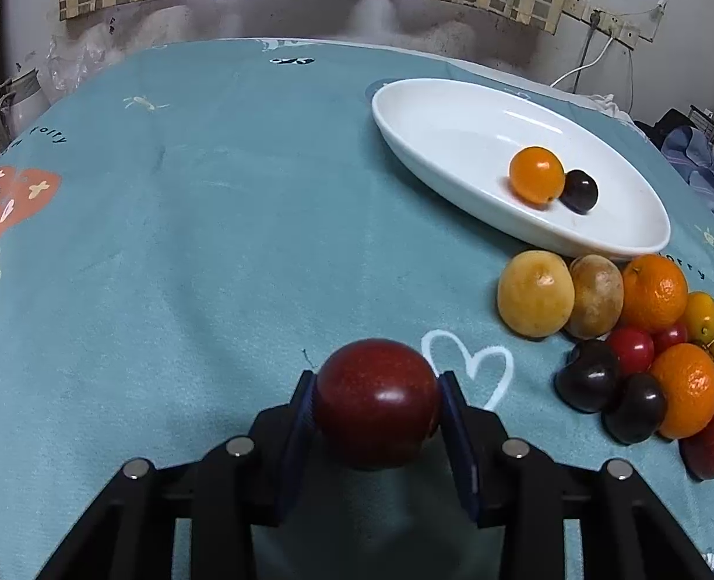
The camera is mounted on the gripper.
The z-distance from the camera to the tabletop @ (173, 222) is 7 inches.
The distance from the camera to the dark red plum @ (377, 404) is 4 inches.
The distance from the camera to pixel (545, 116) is 12 inches.
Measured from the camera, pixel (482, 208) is 7 inches away.
